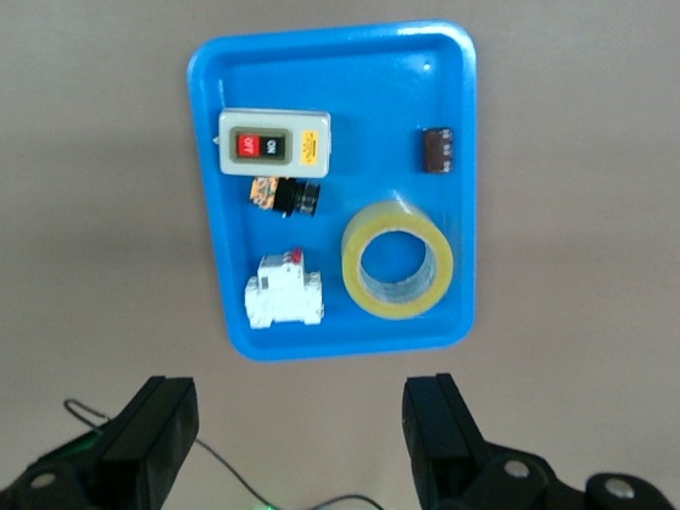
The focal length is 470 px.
Please work out how wide the blue tray near 390,82 is. I need it in millimeters. A rough figure will do. Around 264mm
In the real world, how wide is the tape near 403,299? I need it in millimeters. A rough figure will do. Around 109mm
Please estimate how far the tape near 403,299 lies from the blue tray near 390,82. I need it in millimeters. A rough figure will do. Around 217mm
